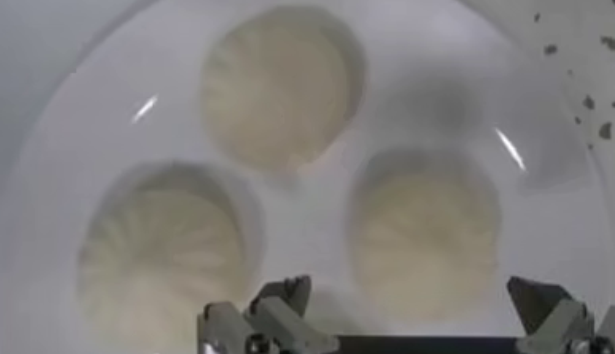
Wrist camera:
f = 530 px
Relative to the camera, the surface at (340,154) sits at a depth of twenty-nine centimetres.
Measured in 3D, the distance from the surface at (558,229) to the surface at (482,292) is six centimetres.
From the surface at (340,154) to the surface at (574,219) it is fourteen centimetres.
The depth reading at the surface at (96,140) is twenty-nine centimetres.
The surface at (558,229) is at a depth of twenty-eight centimetres.
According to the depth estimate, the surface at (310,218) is twenty-nine centimetres from the camera.
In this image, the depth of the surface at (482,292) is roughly twenty-nine centimetres.
